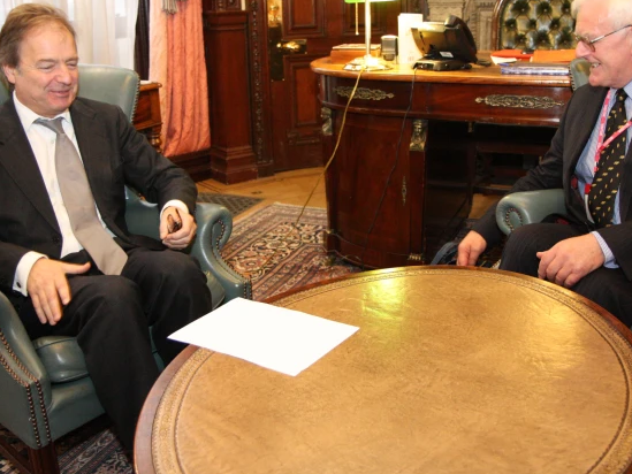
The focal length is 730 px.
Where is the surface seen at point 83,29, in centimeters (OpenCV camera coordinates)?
(-127, -113, 401)

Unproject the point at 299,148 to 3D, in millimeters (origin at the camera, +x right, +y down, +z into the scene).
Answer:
(-113, -621, 5139)

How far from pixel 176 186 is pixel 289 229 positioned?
1777 mm

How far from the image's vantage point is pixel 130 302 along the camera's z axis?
1733 millimetres

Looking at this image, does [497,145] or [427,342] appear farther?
[497,145]

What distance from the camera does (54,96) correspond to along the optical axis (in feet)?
6.38

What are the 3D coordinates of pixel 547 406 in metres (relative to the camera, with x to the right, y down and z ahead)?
(0.37, 0.27, 1.16)

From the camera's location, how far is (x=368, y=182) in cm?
303

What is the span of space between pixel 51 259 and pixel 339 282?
732mm

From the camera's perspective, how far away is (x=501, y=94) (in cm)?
265

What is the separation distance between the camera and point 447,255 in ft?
7.58

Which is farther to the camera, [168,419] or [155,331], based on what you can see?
[155,331]

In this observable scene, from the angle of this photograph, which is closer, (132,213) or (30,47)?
(30,47)

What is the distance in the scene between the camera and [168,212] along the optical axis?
6.62ft

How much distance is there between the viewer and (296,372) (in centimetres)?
129

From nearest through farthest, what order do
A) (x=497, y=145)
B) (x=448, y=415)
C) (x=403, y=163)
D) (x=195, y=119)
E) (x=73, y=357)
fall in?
(x=448, y=415), (x=73, y=357), (x=403, y=163), (x=497, y=145), (x=195, y=119)

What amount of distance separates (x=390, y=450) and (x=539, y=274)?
97 cm

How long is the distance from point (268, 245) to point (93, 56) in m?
1.53

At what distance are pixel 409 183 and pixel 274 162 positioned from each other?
2.30 m

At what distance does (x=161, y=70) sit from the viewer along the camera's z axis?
444 centimetres

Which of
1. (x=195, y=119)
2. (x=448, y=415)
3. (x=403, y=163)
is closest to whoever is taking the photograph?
(x=448, y=415)

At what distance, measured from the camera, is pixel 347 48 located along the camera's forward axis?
131 inches

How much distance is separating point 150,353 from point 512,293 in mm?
846
